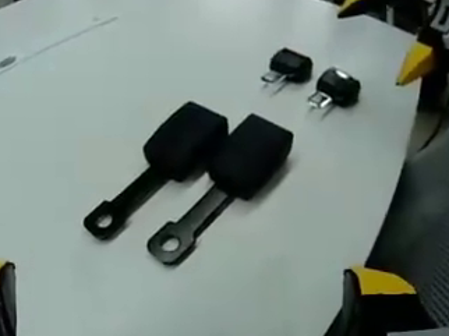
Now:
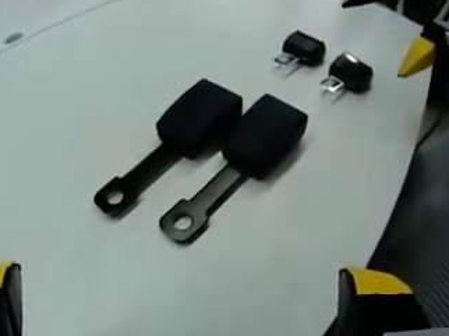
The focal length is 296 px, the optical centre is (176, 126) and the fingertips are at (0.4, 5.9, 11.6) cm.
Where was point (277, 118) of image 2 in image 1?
[262, 138]
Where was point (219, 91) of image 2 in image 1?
[205, 113]
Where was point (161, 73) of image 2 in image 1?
[149, 95]
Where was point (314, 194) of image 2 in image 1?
[302, 211]
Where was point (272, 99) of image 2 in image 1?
[257, 119]
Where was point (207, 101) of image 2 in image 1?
[192, 123]
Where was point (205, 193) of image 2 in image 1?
[192, 214]
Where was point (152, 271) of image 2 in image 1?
[143, 291]
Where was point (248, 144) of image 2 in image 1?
[234, 165]
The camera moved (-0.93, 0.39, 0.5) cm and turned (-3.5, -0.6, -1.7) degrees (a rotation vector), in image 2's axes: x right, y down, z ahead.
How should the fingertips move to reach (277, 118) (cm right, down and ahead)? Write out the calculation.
In image 1: (262, 138)
Lens distortion: too large to triangulate
Depth by eye ≈ 24.9 cm
Right of the camera ≈ 8.9 cm
Down from the camera ≈ -0.7 cm
Offset = (right, down, depth) − fingertips = (8.9, -0.7, 24.9) − (0.4, 5.9, 11.6) = (8.5, -6.6, 13.3) cm
Between the fingers? no
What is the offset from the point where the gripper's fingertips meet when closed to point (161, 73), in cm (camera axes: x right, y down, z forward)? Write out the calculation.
In image 1: (149, 95)
Lens distortion: small
Without the rotation = (149, 95) rotated by (3.5, 0.6, 1.7) degrees = (153, 76)
Shift in x = 153 − 161 = -8 px, too small to triangulate
Depth by eye ≈ 34.7 cm
Right of the camera = (x − centre x) × depth ÷ focal length = (161 − 176) × 34.7 ÷ 296 = -1.8 cm
Down from the camera = (y − centre y) × depth ÷ focal length = (73 − 126) × 34.7 ÷ 296 = -6.2 cm
Offset = (right, down, depth) − fingertips = (-1.8, -6.2, 34.7) − (0.4, 5.9, 11.6) = (-2.2, -12.1, 23.1) cm
Between the fingers? no
